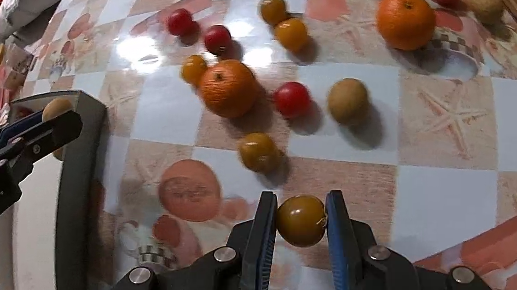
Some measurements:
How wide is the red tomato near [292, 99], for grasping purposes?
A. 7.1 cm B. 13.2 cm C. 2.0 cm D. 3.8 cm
C. 2.0 cm
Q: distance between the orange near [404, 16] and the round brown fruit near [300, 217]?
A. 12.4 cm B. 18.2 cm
A. 12.4 cm
